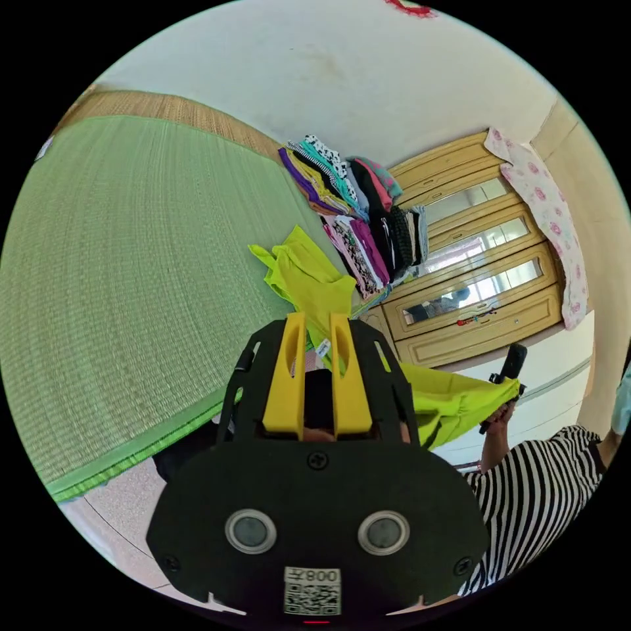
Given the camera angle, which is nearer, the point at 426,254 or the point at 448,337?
the point at 426,254

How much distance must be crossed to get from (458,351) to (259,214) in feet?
5.786

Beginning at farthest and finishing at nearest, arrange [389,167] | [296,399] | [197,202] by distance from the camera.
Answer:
[389,167] > [197,202] > [296,399]

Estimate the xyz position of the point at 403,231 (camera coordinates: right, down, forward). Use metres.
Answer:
(0.545, -0.564, 1.018)

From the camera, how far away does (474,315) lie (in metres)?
1.211

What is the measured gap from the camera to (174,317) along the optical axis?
8.57 inches

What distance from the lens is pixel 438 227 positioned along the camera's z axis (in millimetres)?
1175

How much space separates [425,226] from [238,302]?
1.223 meters

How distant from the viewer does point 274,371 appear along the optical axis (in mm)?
81

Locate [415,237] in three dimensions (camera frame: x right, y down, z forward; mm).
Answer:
(631, -533, 1016)

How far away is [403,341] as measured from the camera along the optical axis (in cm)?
156.6

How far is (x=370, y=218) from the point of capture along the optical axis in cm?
111.4

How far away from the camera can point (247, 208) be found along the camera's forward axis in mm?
401

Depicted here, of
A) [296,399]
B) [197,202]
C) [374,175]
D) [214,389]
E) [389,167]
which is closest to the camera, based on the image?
[296,399]

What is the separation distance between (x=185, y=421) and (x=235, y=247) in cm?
32.3

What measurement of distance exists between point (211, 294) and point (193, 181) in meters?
0.281

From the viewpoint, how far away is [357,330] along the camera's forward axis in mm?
105

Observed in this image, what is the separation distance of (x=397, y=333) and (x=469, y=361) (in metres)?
0.737

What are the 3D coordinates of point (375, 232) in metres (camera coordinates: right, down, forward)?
(0.378, -0.571, 1.081)

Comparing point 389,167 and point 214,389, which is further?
point 389,167

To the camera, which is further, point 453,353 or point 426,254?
point 453,353

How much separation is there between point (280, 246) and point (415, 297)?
1.363 metres

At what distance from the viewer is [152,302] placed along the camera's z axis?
0.641ft
